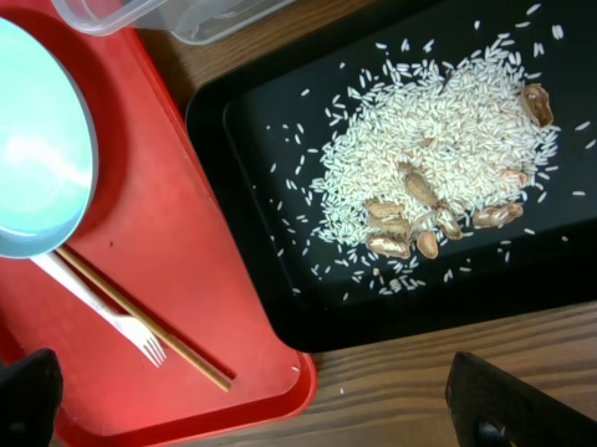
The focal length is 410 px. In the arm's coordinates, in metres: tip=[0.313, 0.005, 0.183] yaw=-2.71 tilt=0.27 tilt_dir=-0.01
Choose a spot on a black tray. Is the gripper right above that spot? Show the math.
Black tray: at (560, 273)
Spot straight below the gripper: (323, 188)
Error right in the picture ≈ 0.146 m
Error up in the picture ≈ -0.042 m
Picture right, in the arm's axes = (cos(yaw), sin(yaw)) = (cos(-2.71), sin(-2.71)) = (-0.908, -0.418)
Picture up, in the arm's axes = (-sin(yaw), cos(yaw)) = (0.418, -0.908)
Move = error right * picture right + error up * picture up = 0.146 * (-0.908, -0.418) + (-0.042) * (0.418, -0.908) = (-0.150, -0.023) m
Goal = tip + move = (0.313, 0.005) + (-0.150, -0.023) = (0.163, -0.018) m
Distance to move = sqrt((-0.150)^2 + (-0.023)^2) = 0.152 m
Lined up (within 0.02 m)? 0.152 >= 0.02, so no
